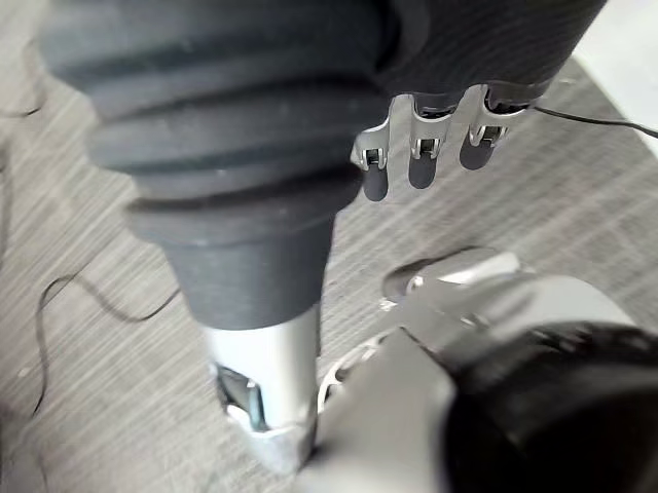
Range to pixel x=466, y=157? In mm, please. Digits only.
188

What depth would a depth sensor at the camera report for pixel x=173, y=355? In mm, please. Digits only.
708

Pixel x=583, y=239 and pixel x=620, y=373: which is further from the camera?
pixel x=583, y=239

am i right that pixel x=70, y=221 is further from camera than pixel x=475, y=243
Yes

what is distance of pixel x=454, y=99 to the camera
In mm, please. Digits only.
128

